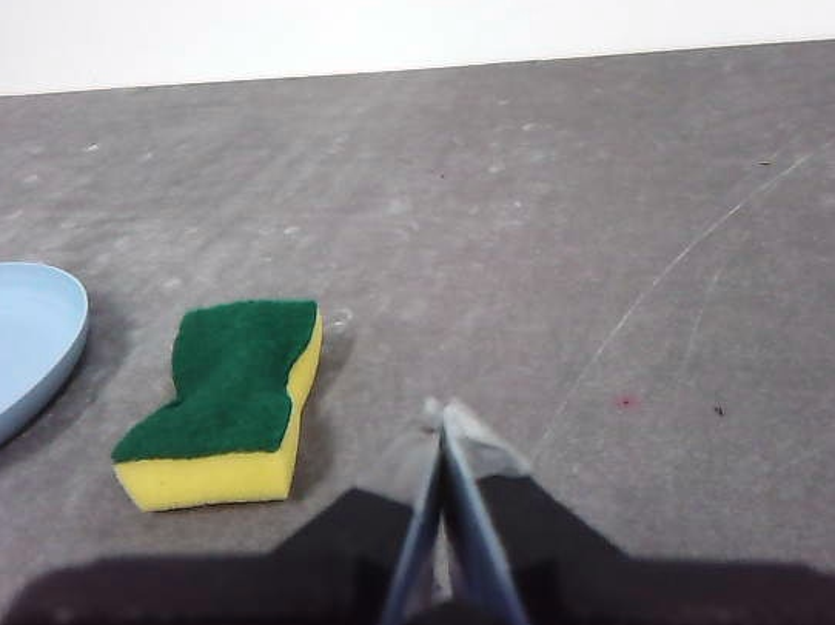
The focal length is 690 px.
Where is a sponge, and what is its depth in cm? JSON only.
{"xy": [217, 445], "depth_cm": 27.0}
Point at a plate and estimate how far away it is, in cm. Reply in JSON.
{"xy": [11, 317], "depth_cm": 41.2}
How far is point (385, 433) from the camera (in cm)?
30.6
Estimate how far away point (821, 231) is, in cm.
39.7
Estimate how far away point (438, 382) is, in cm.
32.9
